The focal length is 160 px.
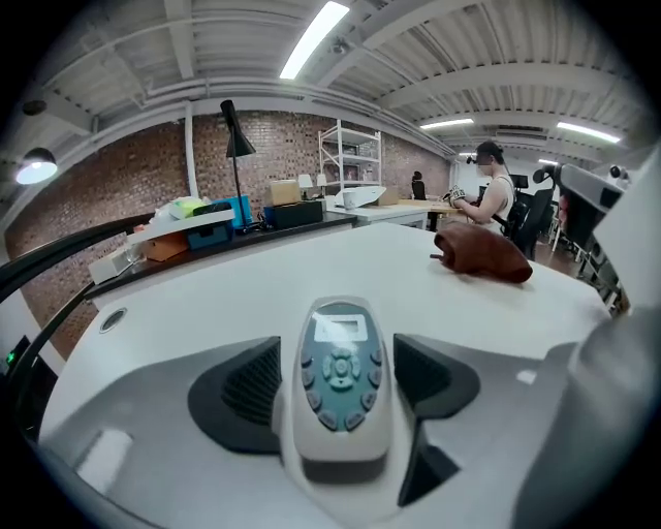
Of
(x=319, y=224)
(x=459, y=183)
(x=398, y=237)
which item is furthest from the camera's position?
(x=459, y=183)

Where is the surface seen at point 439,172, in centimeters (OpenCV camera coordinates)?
(398.5, -335.9, 476.7)

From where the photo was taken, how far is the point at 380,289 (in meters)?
0.182

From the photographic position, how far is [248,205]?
743 mm

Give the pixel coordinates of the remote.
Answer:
(339, 382)

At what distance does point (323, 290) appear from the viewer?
0.616ft

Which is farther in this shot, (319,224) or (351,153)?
(351,153)

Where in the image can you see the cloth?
(484, 254)

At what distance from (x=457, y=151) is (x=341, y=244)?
7.107m

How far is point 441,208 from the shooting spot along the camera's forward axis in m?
1.068

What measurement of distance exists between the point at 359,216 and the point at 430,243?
16.50 inches

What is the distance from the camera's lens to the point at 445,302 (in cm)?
14.9

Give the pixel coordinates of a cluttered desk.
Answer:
[238,222]

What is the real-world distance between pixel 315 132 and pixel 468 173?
5.531 metres

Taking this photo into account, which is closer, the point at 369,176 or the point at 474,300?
the point at 474,300

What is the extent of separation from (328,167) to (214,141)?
6.440ft

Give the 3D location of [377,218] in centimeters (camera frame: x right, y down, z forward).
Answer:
(19.7, -19.1, 67.9)

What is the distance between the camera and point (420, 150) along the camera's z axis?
3.884 metres

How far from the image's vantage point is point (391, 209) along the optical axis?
838 mm

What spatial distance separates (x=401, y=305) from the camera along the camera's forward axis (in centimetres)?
15.4
